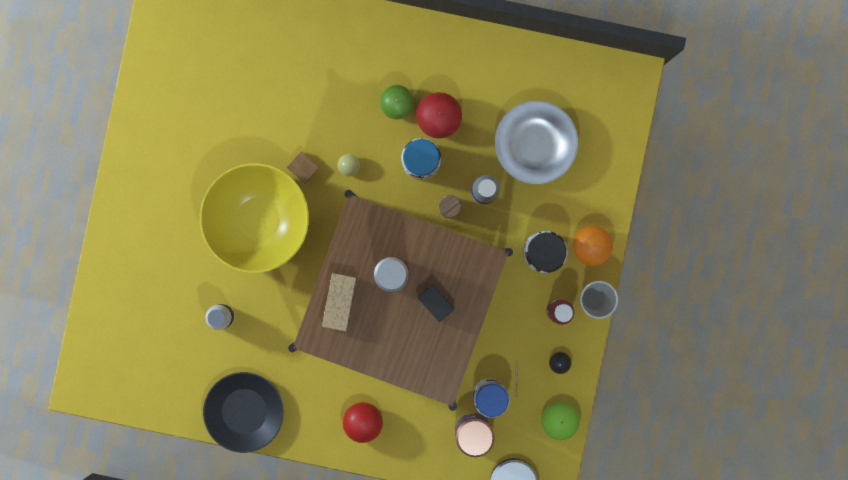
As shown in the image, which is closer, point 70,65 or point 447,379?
point 447,379

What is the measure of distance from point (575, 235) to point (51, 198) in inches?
51.71

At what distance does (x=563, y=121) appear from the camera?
10.422 ft

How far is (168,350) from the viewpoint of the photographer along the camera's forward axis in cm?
319.5

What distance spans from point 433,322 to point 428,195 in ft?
1.242

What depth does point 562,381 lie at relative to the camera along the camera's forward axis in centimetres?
319.5

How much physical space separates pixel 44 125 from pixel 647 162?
131.5cm

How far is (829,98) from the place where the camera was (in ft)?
12.840

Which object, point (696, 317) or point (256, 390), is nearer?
point (256, 390)

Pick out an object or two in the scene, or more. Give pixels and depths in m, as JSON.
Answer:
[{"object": "bowl", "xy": [536, 142], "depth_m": 3.195}, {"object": "ball", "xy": [348, 165], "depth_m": 3.158}]

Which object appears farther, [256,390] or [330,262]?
[256,390]

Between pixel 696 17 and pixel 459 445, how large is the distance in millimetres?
1301

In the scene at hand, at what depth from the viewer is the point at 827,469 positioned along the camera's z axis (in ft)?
12.815

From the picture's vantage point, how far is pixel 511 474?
3.158 meters

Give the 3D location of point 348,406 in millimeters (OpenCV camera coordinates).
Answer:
(-134, 296, 3194)

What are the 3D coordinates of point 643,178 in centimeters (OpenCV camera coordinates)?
(47.8, -13.4, 391.2)

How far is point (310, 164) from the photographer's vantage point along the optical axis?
10.425 ft

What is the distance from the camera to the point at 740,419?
3.907 meters
